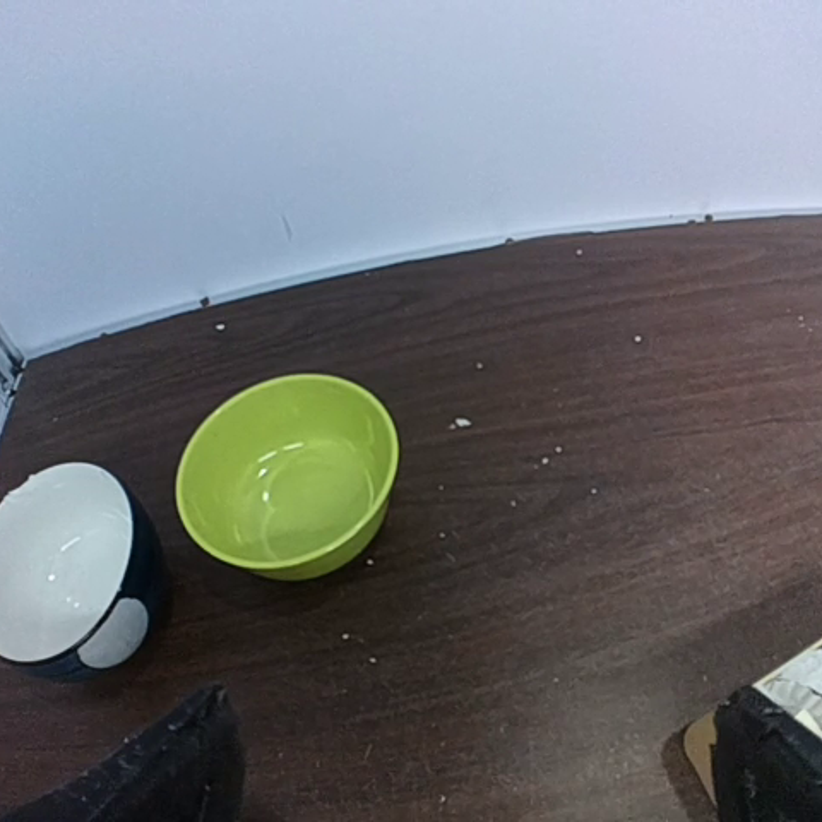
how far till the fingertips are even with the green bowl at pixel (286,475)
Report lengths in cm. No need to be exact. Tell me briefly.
Around 21 cm to go.
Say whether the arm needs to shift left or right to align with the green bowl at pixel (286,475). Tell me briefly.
Left!
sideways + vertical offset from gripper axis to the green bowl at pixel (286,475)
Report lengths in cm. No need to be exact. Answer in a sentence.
It's 11 cm left and 6 cm down in the gripper's frame.
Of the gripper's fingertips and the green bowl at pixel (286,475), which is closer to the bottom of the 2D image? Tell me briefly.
The gripper's fingertips are closer to the bottom edge than the green bowl at pixel (286,475).
